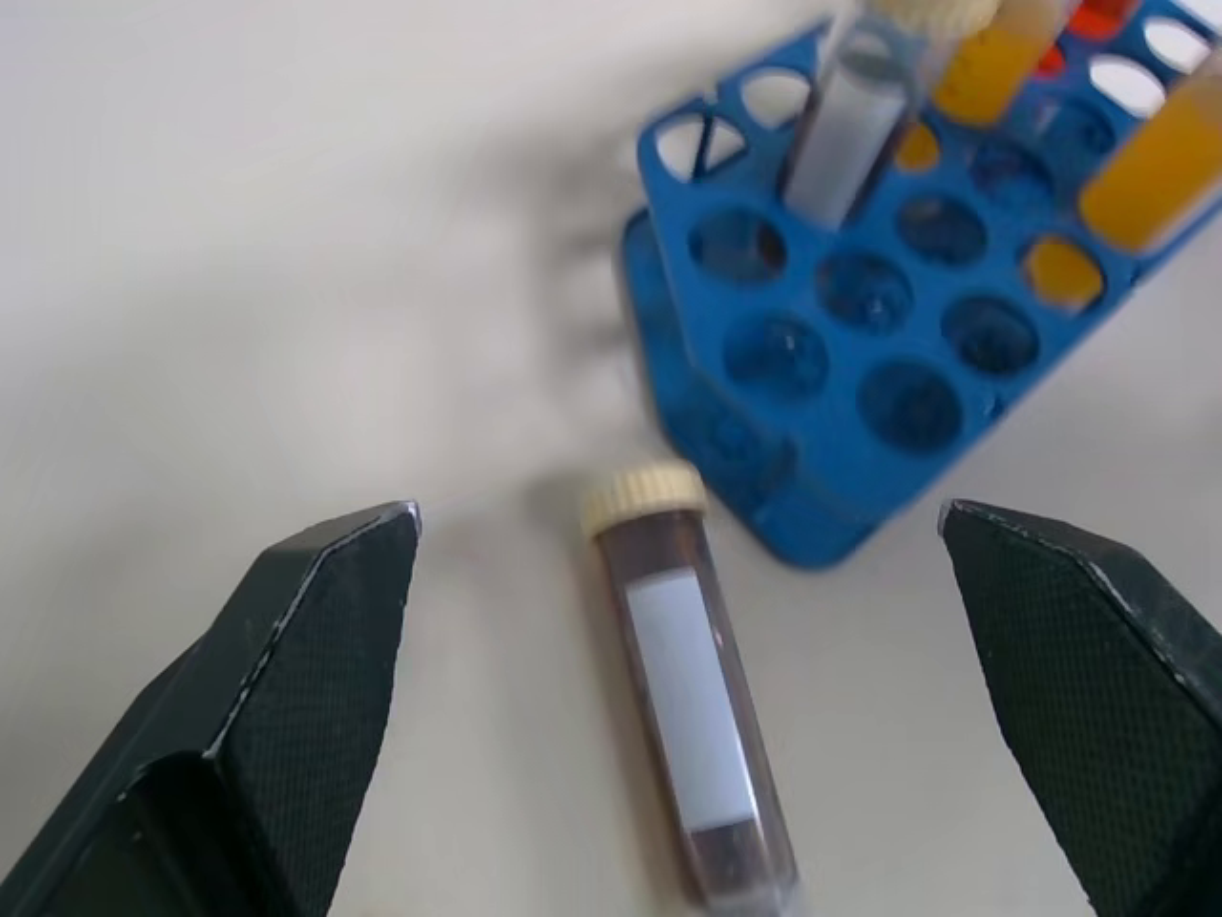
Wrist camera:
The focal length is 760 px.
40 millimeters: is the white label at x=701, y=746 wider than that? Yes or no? no
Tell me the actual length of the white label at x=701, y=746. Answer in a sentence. I'd say 55 millimeters.
